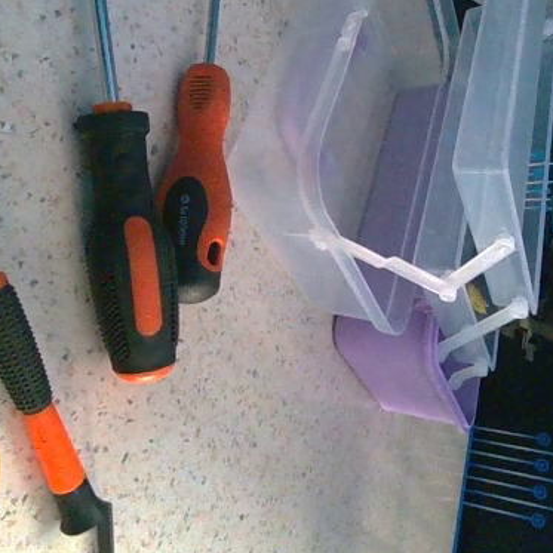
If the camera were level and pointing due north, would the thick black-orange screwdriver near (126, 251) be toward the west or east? west
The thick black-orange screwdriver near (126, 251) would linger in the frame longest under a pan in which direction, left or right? left
